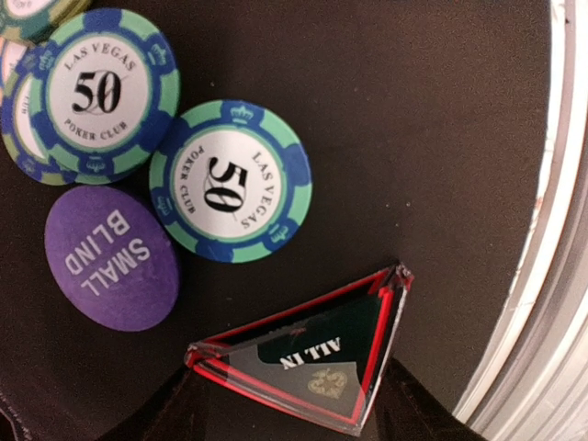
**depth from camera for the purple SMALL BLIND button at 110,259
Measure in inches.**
3.0 in

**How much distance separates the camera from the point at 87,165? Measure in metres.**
0.064 m

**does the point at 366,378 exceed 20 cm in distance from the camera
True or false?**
false

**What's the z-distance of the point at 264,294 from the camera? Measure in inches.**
3.2 in

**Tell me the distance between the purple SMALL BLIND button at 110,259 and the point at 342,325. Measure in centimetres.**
6.6 cm

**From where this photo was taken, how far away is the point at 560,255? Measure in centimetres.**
10.2 cm

